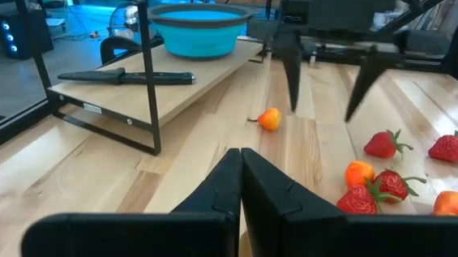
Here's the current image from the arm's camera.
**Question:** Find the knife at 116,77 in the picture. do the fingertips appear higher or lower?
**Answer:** The fingertips are lower in the picture.

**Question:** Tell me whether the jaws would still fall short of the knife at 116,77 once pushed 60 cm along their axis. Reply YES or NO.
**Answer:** NO

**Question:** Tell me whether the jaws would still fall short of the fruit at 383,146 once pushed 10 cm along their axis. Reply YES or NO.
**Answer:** YES

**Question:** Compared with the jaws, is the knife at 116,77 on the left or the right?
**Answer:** From what I can see, left.

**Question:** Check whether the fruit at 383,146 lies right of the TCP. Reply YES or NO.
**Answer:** YES

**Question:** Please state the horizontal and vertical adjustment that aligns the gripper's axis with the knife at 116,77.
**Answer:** Move the gripper 16.6 cm left and 2.7 cm down.

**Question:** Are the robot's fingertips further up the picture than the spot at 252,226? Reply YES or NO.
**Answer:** YES.

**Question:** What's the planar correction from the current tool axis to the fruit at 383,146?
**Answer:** Shift 19.4 cm right and 9.5 cm down.

